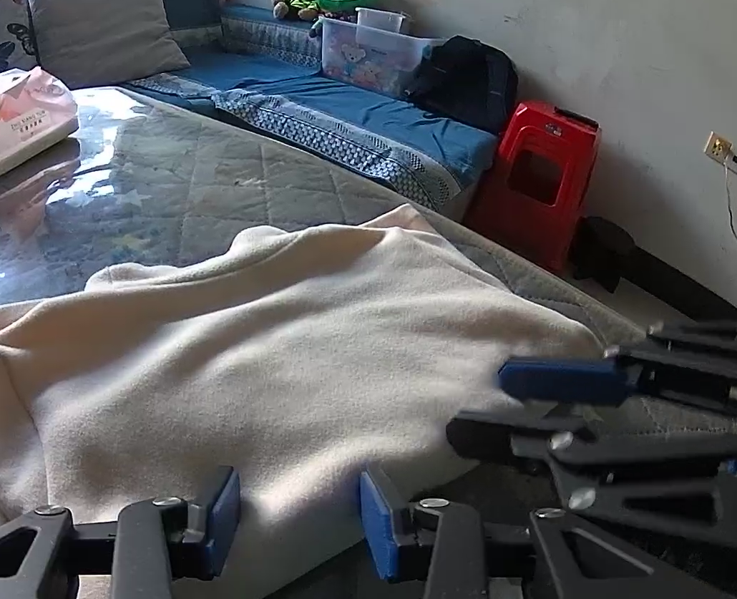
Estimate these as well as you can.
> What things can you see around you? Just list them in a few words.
Cream garment, tissue pack, cushion, blue sofa, plastic bin, black backpack, stool, wall outlet
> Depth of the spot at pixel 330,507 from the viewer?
Approx. 0.15 metres
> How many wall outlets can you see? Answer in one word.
One
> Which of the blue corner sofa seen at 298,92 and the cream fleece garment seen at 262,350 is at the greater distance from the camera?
The blue corner sofa
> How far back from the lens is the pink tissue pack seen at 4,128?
Approx. 0.32 metres
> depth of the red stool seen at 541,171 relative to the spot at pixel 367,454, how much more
Approx. 1.55 metres
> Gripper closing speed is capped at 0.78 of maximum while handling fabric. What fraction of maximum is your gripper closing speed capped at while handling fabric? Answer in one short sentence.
My gripper closing speed is capped at 0.78 of maximum.
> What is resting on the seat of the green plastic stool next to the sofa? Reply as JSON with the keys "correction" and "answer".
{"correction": "The plastic stool is red, not green.", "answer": "a small dark object"}
